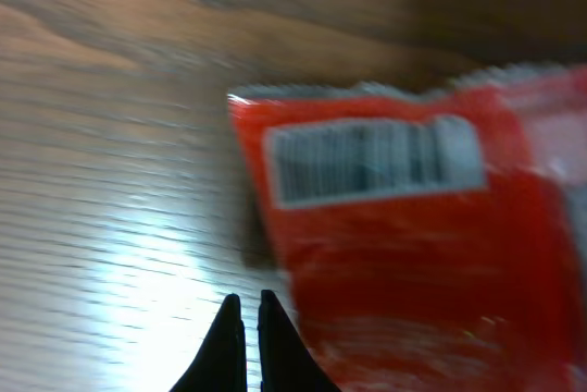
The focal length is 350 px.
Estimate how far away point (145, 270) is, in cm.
11.5
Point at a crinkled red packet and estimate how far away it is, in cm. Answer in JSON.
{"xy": [425, 191], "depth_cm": 9.0}
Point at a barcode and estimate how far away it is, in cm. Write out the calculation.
Location: (352, 159)
Edge pixels: (270, 169), (478, 146)
Size in pixels = sqrt((478 - 270)**2 + (169 - 146)**2) = 209 px
Physical size ~ 5.3 cm
Depth = focal length * physical size / size in pixels = 350 * 5.3 / 209 = 8.9 cm
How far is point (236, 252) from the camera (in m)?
0.11
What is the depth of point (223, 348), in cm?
6.6
